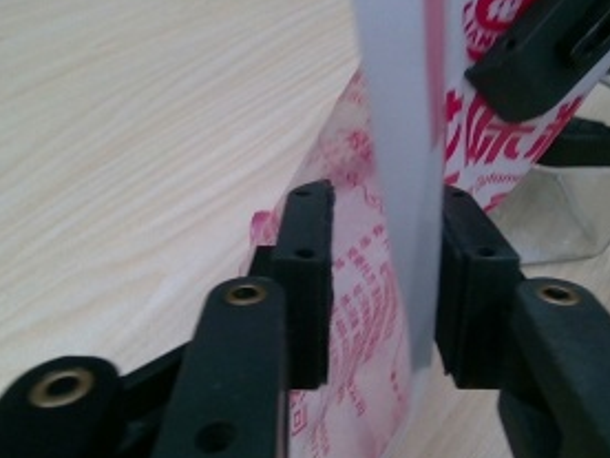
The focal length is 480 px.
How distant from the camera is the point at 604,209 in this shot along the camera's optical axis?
0.191 m

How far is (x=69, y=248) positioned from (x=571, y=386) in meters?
0.230

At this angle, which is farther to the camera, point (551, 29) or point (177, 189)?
point (177, 189)

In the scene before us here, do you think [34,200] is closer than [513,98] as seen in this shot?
No

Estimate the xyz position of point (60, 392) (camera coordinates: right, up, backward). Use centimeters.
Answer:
(-3.0, -2.0, -6.1)

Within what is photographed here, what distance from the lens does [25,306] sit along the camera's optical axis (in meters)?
0.215

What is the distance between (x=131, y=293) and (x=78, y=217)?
0.185 feet

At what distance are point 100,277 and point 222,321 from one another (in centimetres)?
17.4

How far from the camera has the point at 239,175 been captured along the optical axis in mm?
264

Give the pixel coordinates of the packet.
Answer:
(394, 158)

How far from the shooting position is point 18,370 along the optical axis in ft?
0.647

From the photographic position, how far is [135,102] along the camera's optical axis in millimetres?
307

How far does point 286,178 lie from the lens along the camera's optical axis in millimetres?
263

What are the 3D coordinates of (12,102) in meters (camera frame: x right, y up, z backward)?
(-0.178, 0.077, -0.307)

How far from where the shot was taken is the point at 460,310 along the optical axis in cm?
7.8

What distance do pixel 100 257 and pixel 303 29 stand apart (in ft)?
0.762

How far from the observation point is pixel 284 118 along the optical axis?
0.296 m
